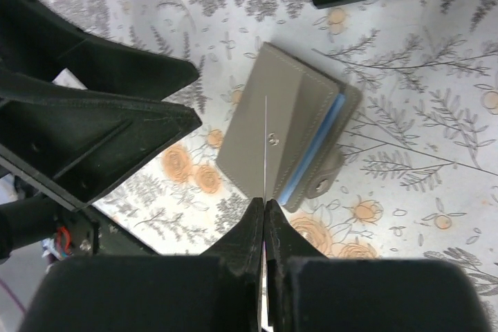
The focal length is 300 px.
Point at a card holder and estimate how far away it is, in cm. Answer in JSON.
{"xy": [312, 103], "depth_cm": 18.6}
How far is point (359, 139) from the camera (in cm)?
20.3
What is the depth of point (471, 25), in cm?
16.2
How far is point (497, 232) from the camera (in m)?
0.174
